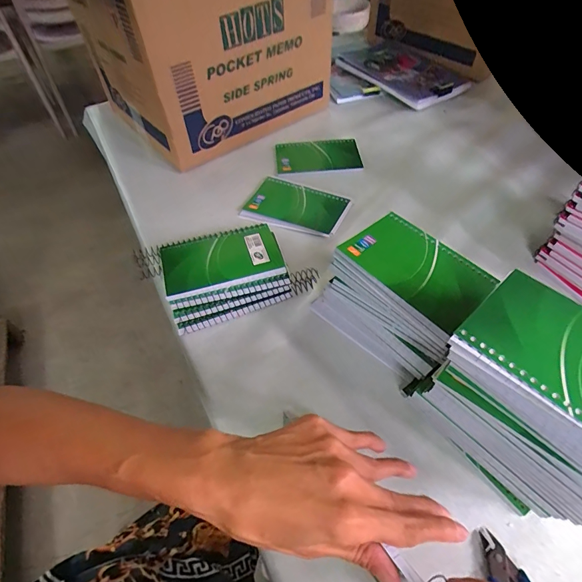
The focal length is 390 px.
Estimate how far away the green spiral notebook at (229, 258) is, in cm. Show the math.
Edges: (162, 275), (278, 245)
Actual span ≈ 13.7 cm
Span in pixels = √((278 − 162)² + (275 − 245)²) = 120 px
Distance = focal length × actual span / span in pixels = 390 × 13.7 / 120 = 44.5 cm
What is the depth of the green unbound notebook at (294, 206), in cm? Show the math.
Edges: (252, 195), (342, 220)
Actual span ≈ 12.8 cm
Span in pixels = √((342 − 252)² + (220 − 195)²) = 93 px
Distance = focal length × actual span / span in pixels = 390 × 12.8 / 93 = 53.7 cm
